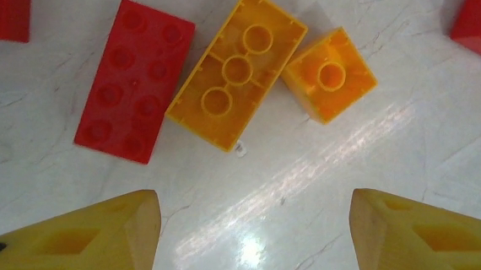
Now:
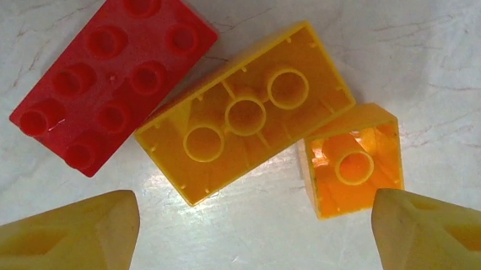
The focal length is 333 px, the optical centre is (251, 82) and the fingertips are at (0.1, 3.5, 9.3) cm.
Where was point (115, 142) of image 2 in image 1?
[154, 126]
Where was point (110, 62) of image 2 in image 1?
[129, 70]
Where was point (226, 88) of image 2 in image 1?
[215, 56]
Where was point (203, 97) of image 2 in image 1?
[202, 68]
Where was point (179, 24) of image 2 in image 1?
[165, 24]
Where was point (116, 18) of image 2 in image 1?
[122, 38]
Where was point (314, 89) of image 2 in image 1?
[275, 31]
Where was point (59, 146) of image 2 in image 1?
[116, 147]
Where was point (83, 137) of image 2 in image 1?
[130, 133]
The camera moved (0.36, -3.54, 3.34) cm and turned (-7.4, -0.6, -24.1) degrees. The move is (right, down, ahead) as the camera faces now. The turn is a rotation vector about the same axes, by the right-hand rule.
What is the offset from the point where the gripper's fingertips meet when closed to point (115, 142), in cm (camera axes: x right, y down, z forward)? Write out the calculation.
Same point in image 1: (154, 126)
Lens distortion: small
With the camera's turn undone = (154, 126) rotated by (7.4, 0.6, 24.1) degrees = (157, 41)
Shift in y = 41 − 142 = -101 px
Pixels from centre = 41 − 82 = -41 px
Depth = (focal length × move down − pixels from centre × move ahead) ÷ shift = (333 × (-3.54) − (-41) × 3.34) ÷ (-101) = (-1178.82 − (-136.94)) ÷ (-101) = -1041.88 ÷ (-101) = 10.3 cm
Right of the camera = (x − centre x) × depth ÷ focal length = (115 − 251) × 10.3 ÷ 333 = -4.2 cm
Down from the camera = (y − centre y) × depth ÷ focal length = (142 − 82) × 10.3 ÷ 333 = 1.9 cm
From the fingertips = (right, down, depth) − fingertips = (-4.2, 1.9, 10.3) − (0.1, 3.5, 9.3) = (-4.3, -1.6, 1.0) cm
Would the fingertips close on that exact spot? no
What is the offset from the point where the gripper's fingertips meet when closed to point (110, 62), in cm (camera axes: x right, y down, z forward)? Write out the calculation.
Same point in image 1: (129, 70)
Lens distortion: small
With the camera's turn undone = (129, 70) rotated by (7.4, 0.6, 24.1) degrees = (155, -21)
Shift in y = -21 − 62 = -83 px
Pixels from centre = -21 − 82 = -103 px
Depth = (focal length × move down − pixels from centre × move ahead) ÷ shift = (333 × (-3.54) − (-103) × 3.34) ÷ (-83) = (-1178.82 − (-344.02)) ÷ (-83) = -834.8 ÷ (-83) = 10.1 cm
Right of the camera = (x − centre x) × depth ÷ focal length = (110 − 251) × 10.1 ÷ 333 = -4.3 cm
Down from the camera = (y − centre y) × depth ÷ focal length = (62 − 82) × 10.1 ÷ 333 = -0.6 cm
From the fingertips = (right, down, depth) − fingertips = (-4.3, -0.6, 10.1) − (0.1, 3.5, 9.3) = (-4.4, -4.1, 0.8) cm
Would the fingertips close on that exact spot? no
